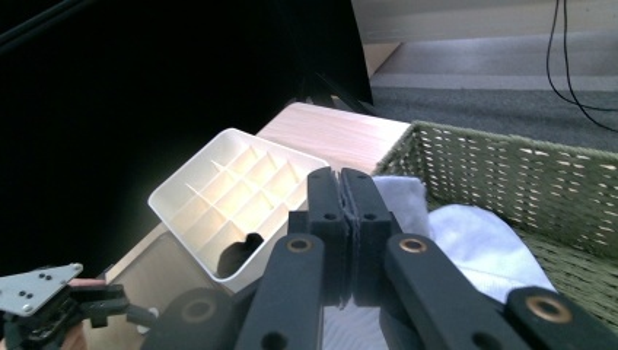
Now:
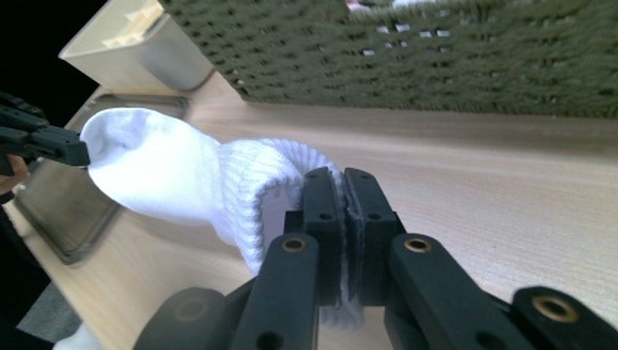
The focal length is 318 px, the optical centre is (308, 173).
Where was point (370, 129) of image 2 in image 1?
out of view
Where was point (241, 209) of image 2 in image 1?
out of view
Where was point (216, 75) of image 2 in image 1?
hidden
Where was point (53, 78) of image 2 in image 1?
[137, 133]
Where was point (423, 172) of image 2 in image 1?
out of view
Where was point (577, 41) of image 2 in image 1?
out of view
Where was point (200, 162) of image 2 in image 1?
out of view
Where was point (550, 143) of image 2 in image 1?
out of view
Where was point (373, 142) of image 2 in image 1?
out of view
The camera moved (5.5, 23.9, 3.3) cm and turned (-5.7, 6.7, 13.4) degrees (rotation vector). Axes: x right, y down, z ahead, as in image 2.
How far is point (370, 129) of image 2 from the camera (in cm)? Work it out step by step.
In image 1: out of view, so can't triangulate
Estimated depth ≈ 21.4 cm
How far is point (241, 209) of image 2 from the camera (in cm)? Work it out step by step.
In image 1: out of view, so can't triangulate
Estimated depth ≈ 11.7 cm
